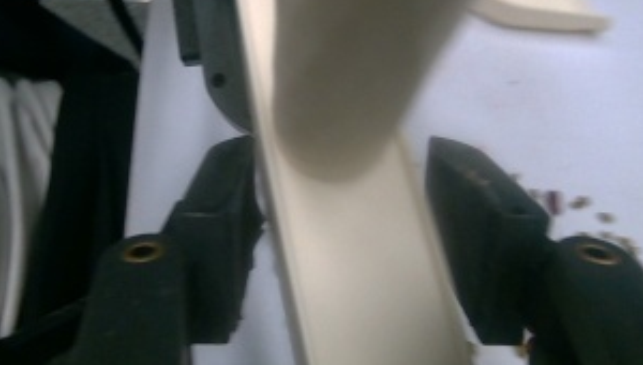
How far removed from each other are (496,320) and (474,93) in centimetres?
22.6

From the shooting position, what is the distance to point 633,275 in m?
0.066

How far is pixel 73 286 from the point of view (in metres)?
0.210

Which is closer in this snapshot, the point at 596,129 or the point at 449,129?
the point at 449,129

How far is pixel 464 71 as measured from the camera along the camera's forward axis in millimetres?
290

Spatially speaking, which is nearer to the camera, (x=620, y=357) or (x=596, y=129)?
(x=620, y=357)

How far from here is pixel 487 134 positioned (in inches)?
10.50

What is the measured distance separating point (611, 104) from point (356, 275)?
292 millimetres

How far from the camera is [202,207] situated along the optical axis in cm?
7.6

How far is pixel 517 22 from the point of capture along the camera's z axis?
317 millimetres

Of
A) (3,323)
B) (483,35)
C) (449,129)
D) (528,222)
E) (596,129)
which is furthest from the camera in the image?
(483,35)

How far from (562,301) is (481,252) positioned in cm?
1.6

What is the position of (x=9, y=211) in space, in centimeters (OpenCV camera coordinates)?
(-14.4, 1.3, 20.9)

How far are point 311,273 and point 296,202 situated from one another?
0.013 meters

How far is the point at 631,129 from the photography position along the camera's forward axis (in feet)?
0.953

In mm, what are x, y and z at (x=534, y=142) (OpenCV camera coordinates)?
(122, -23, 269)

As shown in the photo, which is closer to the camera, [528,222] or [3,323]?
[528,222]

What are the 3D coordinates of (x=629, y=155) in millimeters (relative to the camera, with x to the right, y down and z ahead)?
(181, -16, 279)

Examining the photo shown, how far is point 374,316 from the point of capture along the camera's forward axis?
0.076 meters

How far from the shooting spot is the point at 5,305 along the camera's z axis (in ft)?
0.623

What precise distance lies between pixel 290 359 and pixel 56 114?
0.627 ft

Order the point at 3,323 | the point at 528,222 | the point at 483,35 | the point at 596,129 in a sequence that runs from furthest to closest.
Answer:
the point at 483,35
the point at 596,129
the point at 3,323
the point at 528,222

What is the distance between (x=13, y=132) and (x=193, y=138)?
98mm
